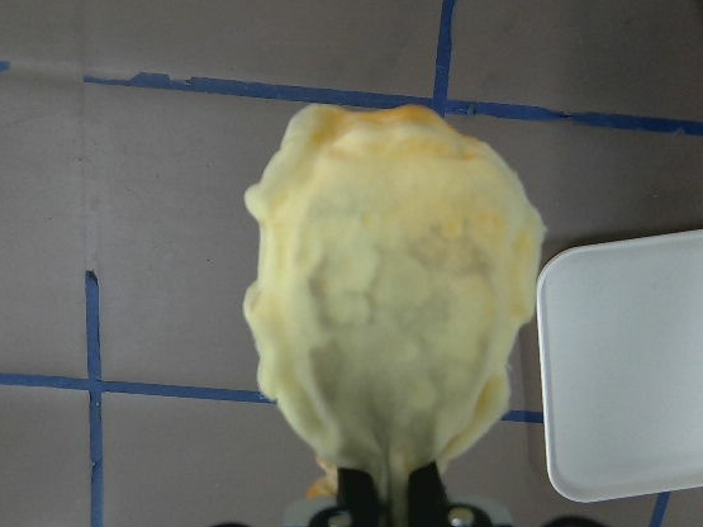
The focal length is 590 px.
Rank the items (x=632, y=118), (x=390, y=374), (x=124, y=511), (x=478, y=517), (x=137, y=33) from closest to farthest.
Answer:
(x=478, y=517), (x=390, y=374), (x=137, y=33), (x=632, y=118), (x=124, y=511)

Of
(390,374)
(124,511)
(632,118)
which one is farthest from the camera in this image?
(124,511)

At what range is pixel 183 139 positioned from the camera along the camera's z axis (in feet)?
1.360

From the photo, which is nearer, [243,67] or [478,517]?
[478,517]

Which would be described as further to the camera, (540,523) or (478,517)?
(540,523)

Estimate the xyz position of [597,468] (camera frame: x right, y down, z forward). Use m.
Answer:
(0.204, 0.170, 0.494)

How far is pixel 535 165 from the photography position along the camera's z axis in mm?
427

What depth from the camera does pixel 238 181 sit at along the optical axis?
42.4 cm

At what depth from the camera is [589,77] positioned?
41.2cm

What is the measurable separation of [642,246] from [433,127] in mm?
353

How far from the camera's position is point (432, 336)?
14.1 cm

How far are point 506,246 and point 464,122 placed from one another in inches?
11.61

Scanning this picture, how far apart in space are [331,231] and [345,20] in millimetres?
299

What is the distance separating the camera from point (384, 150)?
14.6 centimetres

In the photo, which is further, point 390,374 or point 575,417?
point 575,417

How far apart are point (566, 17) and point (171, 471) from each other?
46.0 centimetres

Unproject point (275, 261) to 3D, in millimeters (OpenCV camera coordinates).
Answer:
(-19, 0, 144)

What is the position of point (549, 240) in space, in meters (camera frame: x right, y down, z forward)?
(0.147, -0.018, 0.442)

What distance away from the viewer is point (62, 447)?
481 millimetres

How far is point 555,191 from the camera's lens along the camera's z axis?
1.419ft

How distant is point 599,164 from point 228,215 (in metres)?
0.272

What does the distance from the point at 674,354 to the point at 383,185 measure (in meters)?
0.416

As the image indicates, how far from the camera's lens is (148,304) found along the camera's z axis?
0.449 m
